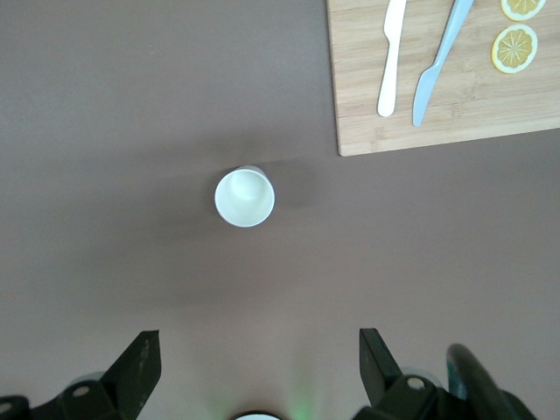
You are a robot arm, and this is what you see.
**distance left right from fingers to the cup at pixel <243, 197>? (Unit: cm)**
4.2 centimeters left, more or less.

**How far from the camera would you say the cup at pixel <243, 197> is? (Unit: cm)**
It's about 50.2 centimeters away.

